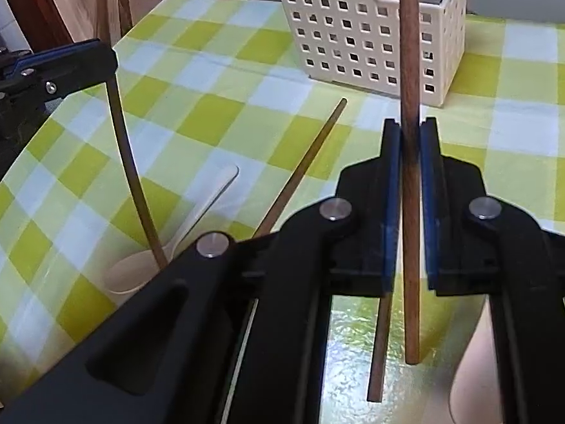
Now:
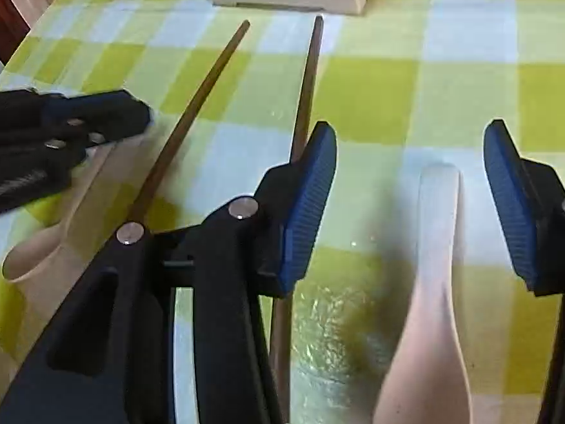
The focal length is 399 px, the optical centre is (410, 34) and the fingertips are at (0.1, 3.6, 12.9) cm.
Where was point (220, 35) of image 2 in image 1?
[320, 107]
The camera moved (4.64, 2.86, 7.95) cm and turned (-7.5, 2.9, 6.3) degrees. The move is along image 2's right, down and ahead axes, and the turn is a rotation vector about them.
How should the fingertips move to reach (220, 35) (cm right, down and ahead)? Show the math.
Same point in image 1: (320, 107)
Lens distortion: too large to triangulate
Estimated depth ≈ 27.0 cm
Right of the camera ≈ -13.9 cm
Down from the camera ≈ 0.1 cm
From the fingertips = (right, down, depth) - fingertips = (-13.9, 0.1, 27.0) - (0.1, 3.6, 12.9) = (-14.0, -3.5, 14.1) cm
Would the fingertips close on that exact spot? no
